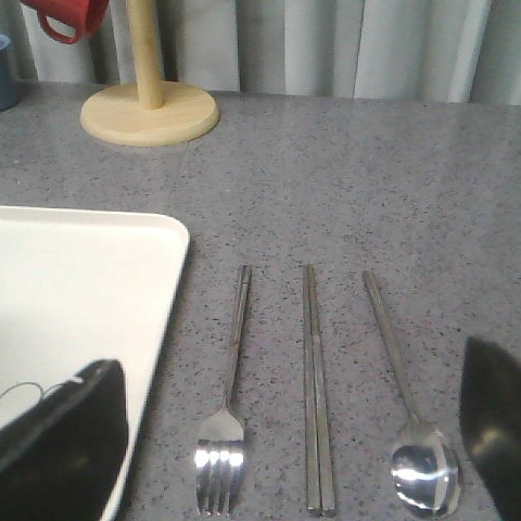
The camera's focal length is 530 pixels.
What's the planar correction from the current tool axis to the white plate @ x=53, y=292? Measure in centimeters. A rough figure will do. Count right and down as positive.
[-17, 9]
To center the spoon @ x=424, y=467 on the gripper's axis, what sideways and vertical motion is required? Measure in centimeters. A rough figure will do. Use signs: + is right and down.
[7, 14]
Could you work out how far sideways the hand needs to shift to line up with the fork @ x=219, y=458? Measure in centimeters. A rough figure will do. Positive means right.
-4
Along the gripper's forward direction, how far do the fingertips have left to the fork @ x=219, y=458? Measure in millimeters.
128
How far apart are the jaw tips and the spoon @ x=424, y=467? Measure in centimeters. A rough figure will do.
20
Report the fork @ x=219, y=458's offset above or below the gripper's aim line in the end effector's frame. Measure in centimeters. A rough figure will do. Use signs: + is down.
13
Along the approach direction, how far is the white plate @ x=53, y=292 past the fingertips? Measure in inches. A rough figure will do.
10
